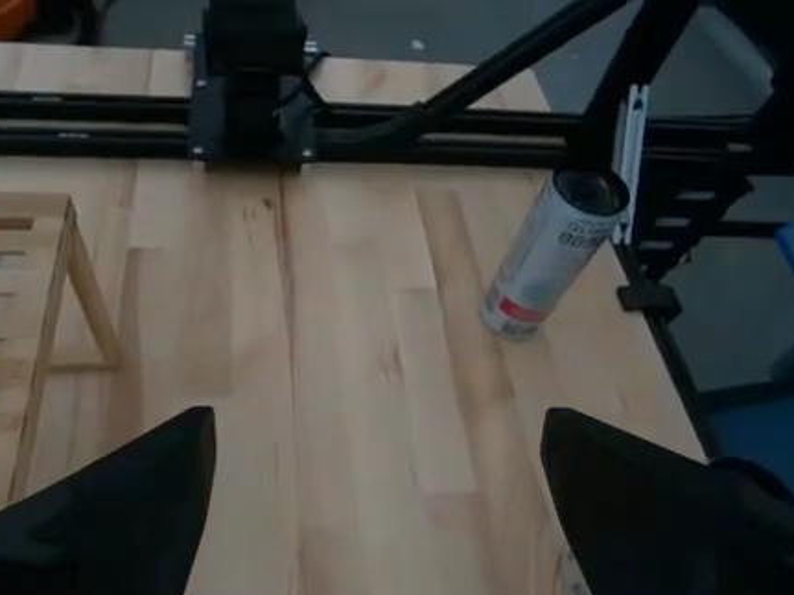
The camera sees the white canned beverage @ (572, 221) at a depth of 0.40 meters.
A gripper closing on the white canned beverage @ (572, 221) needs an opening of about 0.05 meters.
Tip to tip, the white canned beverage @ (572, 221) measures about 0.15 meters.
